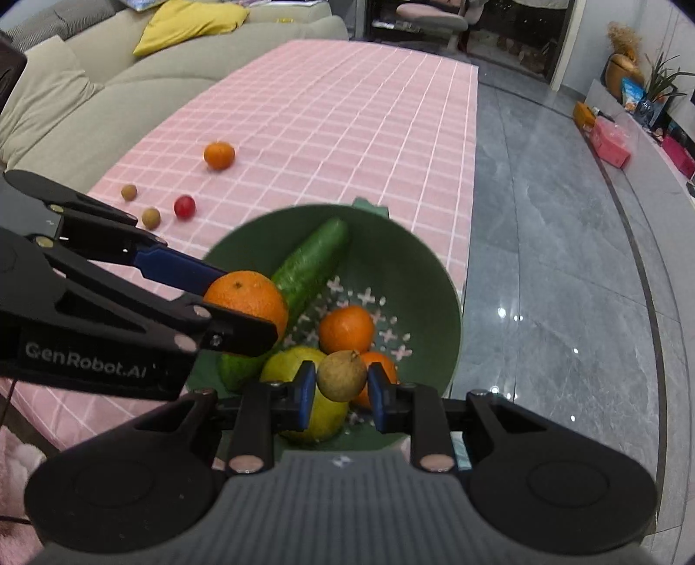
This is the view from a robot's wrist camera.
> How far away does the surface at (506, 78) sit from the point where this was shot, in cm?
186.3
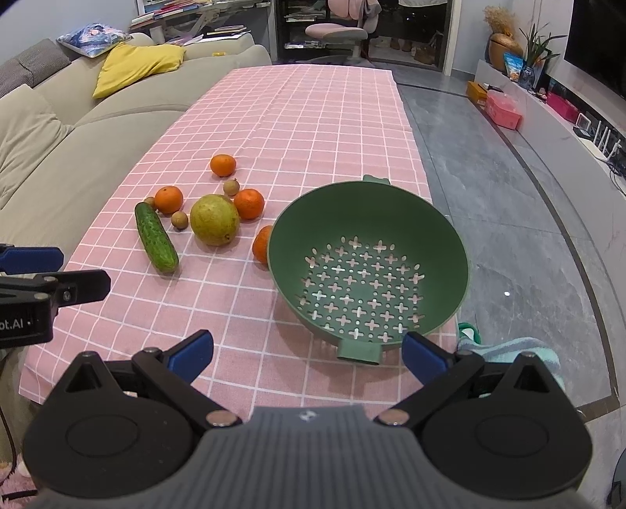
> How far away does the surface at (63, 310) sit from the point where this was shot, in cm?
31.6
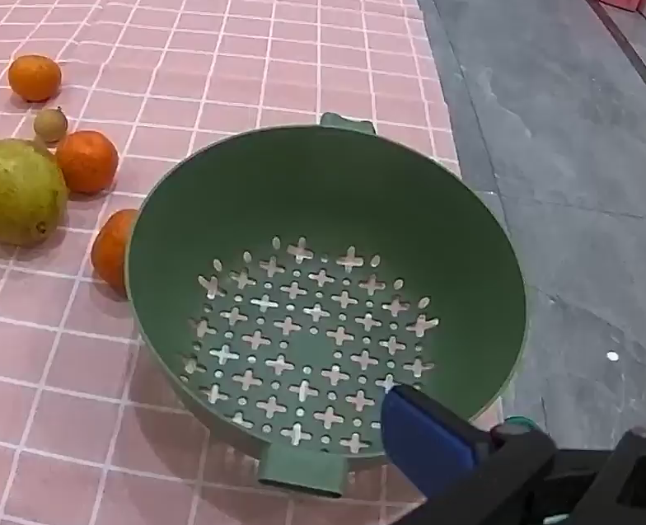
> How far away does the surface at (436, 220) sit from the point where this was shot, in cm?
35.8
